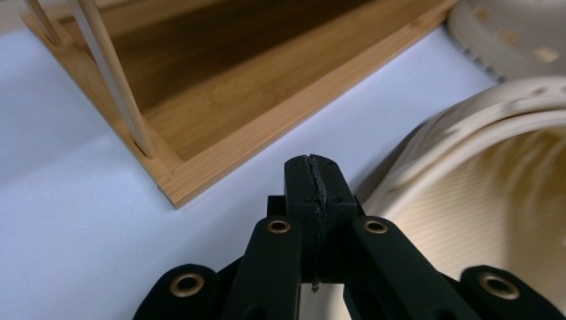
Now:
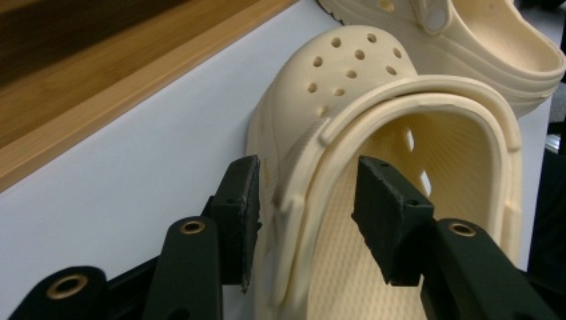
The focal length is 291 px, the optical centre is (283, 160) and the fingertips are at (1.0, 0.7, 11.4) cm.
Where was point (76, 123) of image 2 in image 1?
[249, 142]
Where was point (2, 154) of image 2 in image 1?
[189, 165]
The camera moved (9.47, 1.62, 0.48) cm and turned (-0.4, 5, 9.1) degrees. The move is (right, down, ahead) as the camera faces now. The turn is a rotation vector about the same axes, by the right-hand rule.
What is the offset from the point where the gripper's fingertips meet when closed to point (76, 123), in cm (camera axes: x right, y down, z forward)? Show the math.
Same point in image 1: (249, 142)
Lens distortion: small
With the camera's turn undone = (249, 142) rotated by (0.4, -5, -9.1) degrees = (220, 147)
Parallax in x = 220 - 76 = 144 px
Pixels from centre = 220 - 283 = -63 px
Depth = (focal length * move right - pixels from centre * move ahead) / parallax = (291 * 9.47 - (-63) * 0.48) / 144 = (2755.77 - (-30.24)) / 144 = 2786.01 / 144 = 19.3 cm
Right of the camera = (x - centre x) * depth / focal length = (76 - 283) * 19.3 / 291 = -13.7 cm
Down from the camera = (y - centre y) * depth / focal length = (123 - 160) * 19.3 / 291 = -2.5 cm
Offset = (right, down, depth) - fingertips = (-13.7, -2.5, 19.3) - (1.0, 0.7, 11.4) = (-14.7, -3.2, 7.9) cm
Between the fingers? no
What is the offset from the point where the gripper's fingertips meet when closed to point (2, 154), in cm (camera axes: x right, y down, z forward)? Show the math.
Same point in image 1: (189, 165)
Lens distortion: small
With the camera's turn undone = (189, 165) rotated by (0.4, -5, -9.1) degrees = (162, 180)
Parallax in x = 162 - 2 = 160 px
Pixels from centre = 162 - 283 = -121 px
Depth = (focal length * move right - pixels from centre * move ahead) / parallax = (291 * 9.47 - (-121) * 0.48) / 160 = (2755.77 - (-58.08)) / 160 = 2813.85 / 160 = 17.6 cm
Right of the camera ≈ -17.2 cm
Down from the camera ≈ -0.4 cm
Offset = (right, down, depth) - fingertips = (-17.2, -0.4, 17.6) - (1.0, 0.7, 11.4) = (-18.2, -1.1, 6.2) cm
Between the fingers? no
